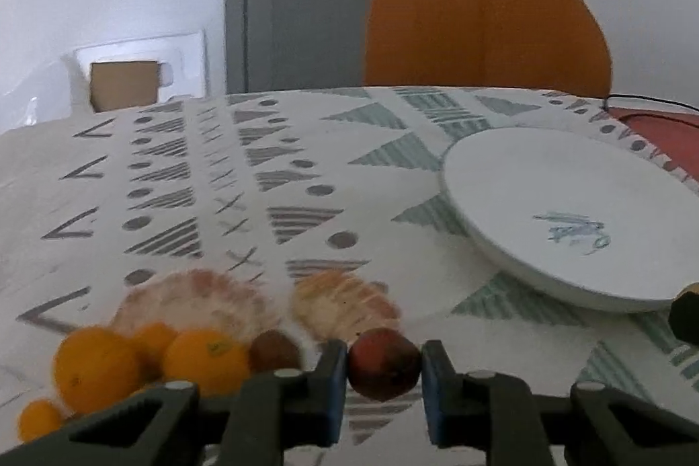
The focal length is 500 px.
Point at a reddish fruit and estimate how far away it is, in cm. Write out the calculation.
Position in the image: (384, 364)
Opposite edges: (384, 328), (384, 401)
Size in the image = 401 - 328 = 73 px
Physical size ≈ 2.1 cm
Distance from the camera = focal length × physical size / size in the image = 500 × 2.1 / 73 = 14.4 cm
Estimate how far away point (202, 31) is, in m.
1.489
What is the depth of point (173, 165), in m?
0.367
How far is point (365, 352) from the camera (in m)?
0.138
